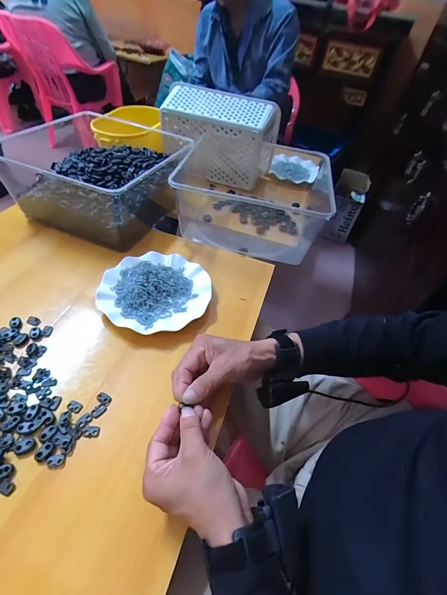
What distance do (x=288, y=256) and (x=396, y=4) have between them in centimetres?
189.9

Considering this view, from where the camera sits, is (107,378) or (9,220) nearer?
(107,378)

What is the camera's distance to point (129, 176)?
59.8 cm

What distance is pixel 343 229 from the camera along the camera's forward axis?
1580 mm

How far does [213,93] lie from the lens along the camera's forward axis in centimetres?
74.9

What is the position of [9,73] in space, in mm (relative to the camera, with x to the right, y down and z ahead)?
(-1387, -1456, 1923)

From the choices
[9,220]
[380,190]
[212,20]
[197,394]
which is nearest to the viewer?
[197,394]

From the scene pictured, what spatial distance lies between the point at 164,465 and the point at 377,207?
1596mm

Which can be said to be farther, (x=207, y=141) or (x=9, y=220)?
(x=207, y=141)

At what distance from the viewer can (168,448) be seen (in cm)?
31.1

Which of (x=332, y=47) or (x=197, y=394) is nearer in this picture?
(x=197, y=394)

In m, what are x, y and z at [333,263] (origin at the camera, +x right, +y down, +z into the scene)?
(0.588, -0.184, 1.572)

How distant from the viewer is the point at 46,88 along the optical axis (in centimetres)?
172.4

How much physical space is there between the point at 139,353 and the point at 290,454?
0.283 meters

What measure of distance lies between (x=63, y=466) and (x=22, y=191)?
548mm

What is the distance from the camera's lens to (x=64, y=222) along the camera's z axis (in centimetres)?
57.6

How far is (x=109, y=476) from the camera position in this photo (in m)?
0.331

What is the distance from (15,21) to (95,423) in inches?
77.91

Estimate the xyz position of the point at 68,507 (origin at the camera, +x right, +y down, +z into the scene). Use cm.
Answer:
(-16.1, 21.8, 30.6)

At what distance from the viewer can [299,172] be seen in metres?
0.934

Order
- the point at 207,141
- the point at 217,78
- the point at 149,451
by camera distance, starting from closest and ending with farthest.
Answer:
the point at 149,451
the point at 207,141
the point at 217,78

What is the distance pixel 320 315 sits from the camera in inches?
57.11

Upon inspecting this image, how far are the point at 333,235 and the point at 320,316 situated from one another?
1.522 feet
